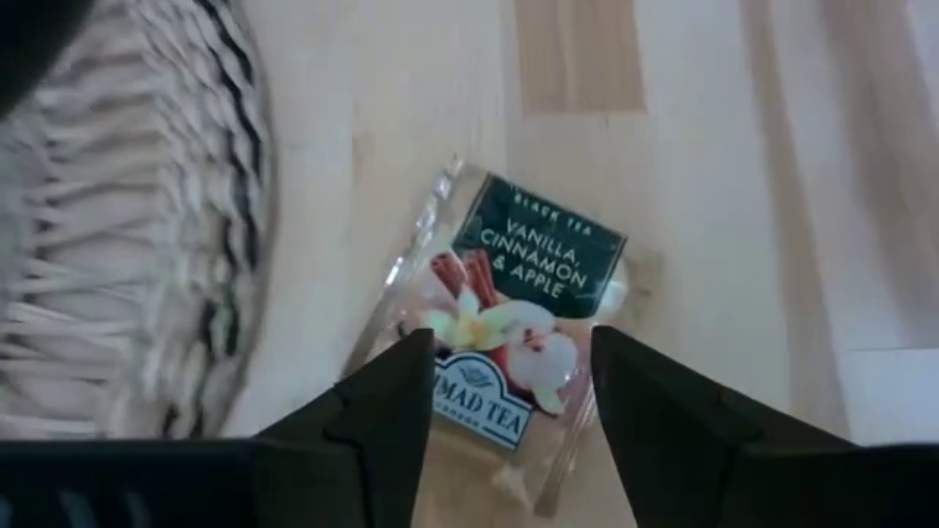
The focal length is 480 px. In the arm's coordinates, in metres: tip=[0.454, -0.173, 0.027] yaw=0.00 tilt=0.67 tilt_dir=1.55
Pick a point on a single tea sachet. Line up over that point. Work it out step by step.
Single tea sachet: at (506, 330)
Where the gripper would land: (509, 361)
Gap right in the picture ≈ 0.000 m
Gap up in the picture ≈ 0.008 m
Picture right, in the arm's axes = (cos(yaw), sin(yaw)) = (cos(0.00), sin(0.00)) = (1.000, 0.000)
Picture up, in the arm's axes = (-sin(yaw), cos(yaw)) = (0.000, 1.000)
Move = gap right × picture right + gap up × picture up = 0.000 × (1.000, 0.000) + 0.008 × (0.000, 1.000) = (0.000, 0.008) m
Goal = tip + move = (0.454, -0.173) + (0.000, 0.008) = (0.454, -0.165) m
Length of the move = √(0.000² + 0.008²) = 0.008 m
Lined up to begin with (within 0.02 m)? 0.008 < 0.02, so yes
